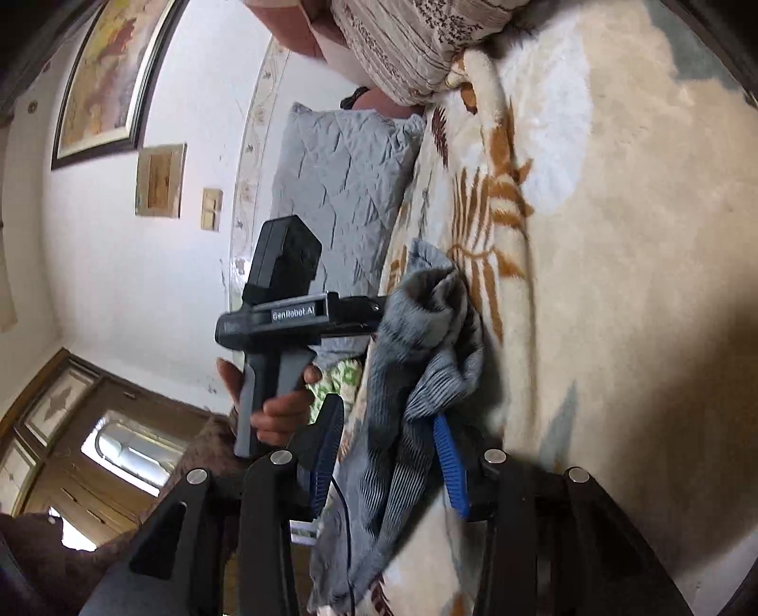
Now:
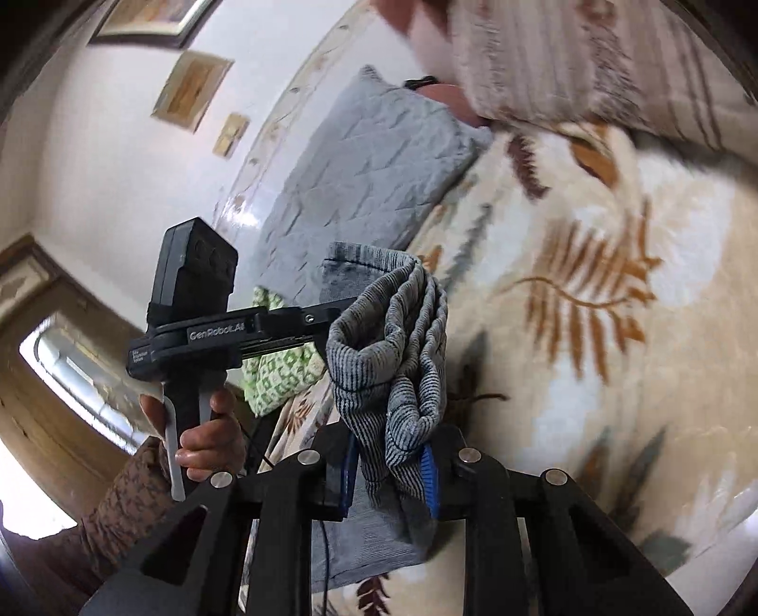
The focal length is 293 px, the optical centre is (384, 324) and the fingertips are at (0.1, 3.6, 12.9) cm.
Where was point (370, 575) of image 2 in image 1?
[367, 579]
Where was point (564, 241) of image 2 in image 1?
[460, 196]
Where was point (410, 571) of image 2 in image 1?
[392, 573]
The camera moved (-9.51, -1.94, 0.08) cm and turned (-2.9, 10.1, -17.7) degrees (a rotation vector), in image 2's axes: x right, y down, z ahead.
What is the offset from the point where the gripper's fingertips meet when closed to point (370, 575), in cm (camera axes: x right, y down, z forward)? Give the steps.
Same point in image 1: (367, 579)
Lens distortion: too large to triangulate
Depth by eye ≈ 17.2 cm
Right of the camera ≈ -1.1 cm
Down from the camera ≈ 20.4 cm
Offset = (right, down, depth) − fingertips = (-1.1, 20.4, 17.2) − (0.1, 3.6, 12.9) = (-1.2, 16.8, 4.3) cm
Between the fingers? no
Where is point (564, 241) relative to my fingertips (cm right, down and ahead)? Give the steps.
Same point in image 1: (460, 196)
Lens distortion: too large to triangulate
Depth by eye ≈ 19.6 cm
Right of the camera ≈ 14.6 cm
Down from the camera ≈ -6.7 cm
Offset = (right, down, depth) − fingertips = (14.6, -6.7, 19.6) − (0.1, 3.6, 12.9) = (14.5, -10.3, 6.7) cm
Between the fingers? no
